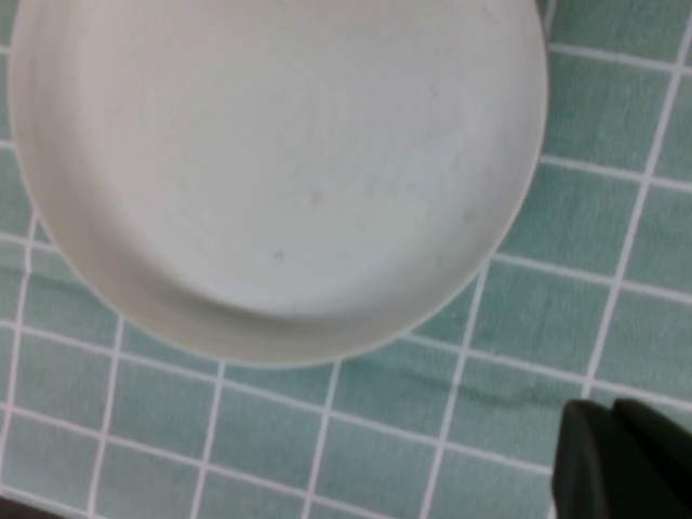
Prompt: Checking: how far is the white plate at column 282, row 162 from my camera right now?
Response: Somewhere near 29.9 cm.

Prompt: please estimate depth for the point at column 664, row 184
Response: The camera is 27.0 cm from the point at column 664, row 184.

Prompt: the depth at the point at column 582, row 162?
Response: About 27.4 cm from the camera.

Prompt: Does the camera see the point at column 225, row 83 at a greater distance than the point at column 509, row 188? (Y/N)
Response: Y

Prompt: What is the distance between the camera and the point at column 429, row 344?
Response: The depth is 30.4 cm.

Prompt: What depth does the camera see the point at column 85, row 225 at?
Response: The camera is 30.3 cm from the point at column 85, row 225.

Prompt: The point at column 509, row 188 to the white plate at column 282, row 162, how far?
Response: 10.5 cm

